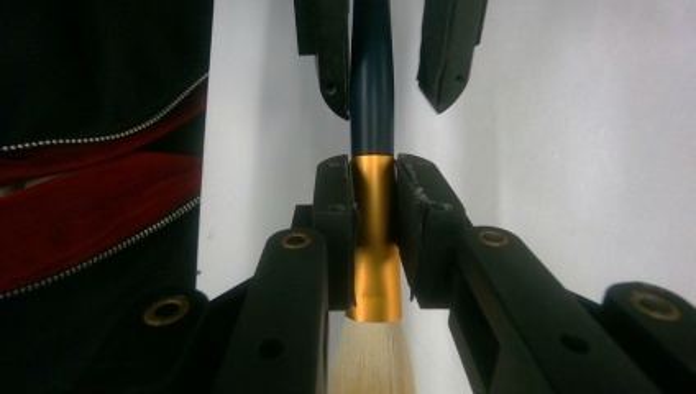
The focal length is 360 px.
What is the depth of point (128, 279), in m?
0.198
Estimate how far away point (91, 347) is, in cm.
19.1
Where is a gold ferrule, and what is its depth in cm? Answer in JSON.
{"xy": [375, 307], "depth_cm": 8.8}
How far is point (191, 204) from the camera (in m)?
0.214
